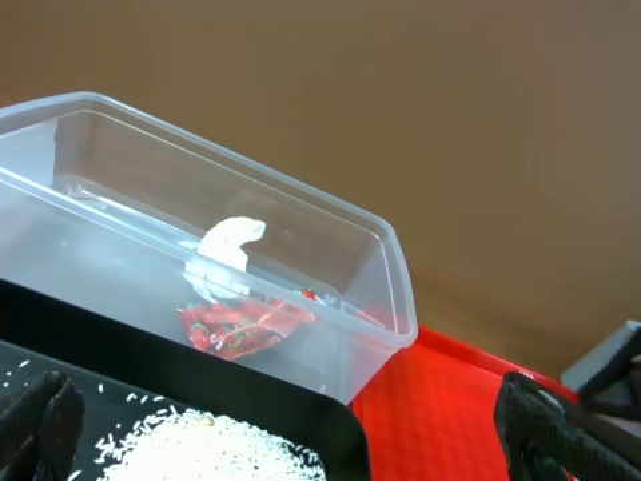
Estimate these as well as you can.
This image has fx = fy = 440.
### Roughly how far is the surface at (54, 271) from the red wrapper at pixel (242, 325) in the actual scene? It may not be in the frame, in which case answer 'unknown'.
0.126 metres

